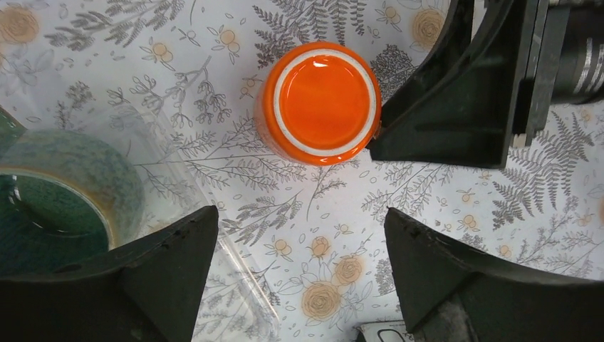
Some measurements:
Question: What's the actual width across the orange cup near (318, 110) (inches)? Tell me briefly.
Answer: Width-wise, the orange cup near (318, 110) comes in at 3.1 inches.

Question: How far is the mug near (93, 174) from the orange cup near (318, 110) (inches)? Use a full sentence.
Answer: The segment joining the mug near (93, 174) and the orange cup near (318, 110) has a length of 5.6 inches.

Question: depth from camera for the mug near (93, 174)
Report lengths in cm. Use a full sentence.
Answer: In camera coordinates, the mug near (93, 174) has a depth of 18.3 centimeters.

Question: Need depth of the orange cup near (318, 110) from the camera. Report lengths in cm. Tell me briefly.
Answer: The depth of the orange cup near (318, 110) is 19.9 centimeters.

